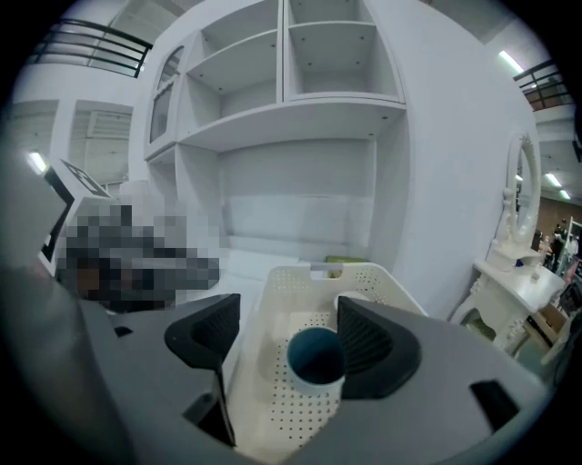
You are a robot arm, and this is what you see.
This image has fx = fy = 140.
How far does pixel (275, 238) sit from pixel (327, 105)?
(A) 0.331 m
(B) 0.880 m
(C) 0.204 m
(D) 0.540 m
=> D
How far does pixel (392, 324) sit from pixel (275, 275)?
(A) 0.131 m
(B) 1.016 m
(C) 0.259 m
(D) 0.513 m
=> C
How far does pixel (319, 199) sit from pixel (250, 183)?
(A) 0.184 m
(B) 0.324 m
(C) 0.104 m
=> B
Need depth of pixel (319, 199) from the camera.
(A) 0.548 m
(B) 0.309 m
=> A
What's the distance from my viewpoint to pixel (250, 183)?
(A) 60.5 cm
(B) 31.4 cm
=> A
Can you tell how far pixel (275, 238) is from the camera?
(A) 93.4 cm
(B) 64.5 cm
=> B
